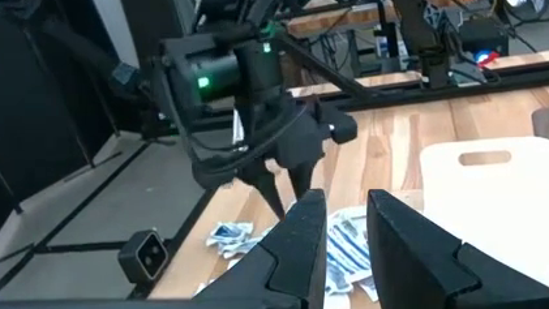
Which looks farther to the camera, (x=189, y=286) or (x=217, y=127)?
(x=217, y=127)

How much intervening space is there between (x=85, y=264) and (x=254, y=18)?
1995 millimetres

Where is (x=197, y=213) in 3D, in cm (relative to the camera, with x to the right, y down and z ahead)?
(-10.9, 8.4, 62.6)

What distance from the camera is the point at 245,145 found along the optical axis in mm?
438

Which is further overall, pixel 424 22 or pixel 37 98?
pixel 37 98

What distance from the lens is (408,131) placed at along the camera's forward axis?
68.0 centimetres

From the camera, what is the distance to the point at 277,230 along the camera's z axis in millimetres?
83

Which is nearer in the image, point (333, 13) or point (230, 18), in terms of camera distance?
point (230, 18)

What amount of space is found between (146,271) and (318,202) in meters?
0.441

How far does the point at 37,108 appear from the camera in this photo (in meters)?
2.801

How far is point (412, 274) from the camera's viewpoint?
0.245 ft

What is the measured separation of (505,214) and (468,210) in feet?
0.100

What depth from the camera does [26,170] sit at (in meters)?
2.761

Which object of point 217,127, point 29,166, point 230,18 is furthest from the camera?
point 29,166

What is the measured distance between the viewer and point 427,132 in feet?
2.163

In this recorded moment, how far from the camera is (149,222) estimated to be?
225.3 centimetres

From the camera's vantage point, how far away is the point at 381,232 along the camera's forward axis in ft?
0.302

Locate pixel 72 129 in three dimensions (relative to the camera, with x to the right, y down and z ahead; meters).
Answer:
(-1.363, -0.171, 3.011)

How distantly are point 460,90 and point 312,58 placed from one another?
283 mm

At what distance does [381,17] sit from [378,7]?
0.043m

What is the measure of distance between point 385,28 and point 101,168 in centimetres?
221.8

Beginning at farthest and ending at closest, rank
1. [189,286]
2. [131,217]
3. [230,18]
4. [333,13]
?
[131,217] → [333,13] → [189,286] → [230,18]

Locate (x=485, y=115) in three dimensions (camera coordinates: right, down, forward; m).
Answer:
(0.346, -0.064, 0.660)
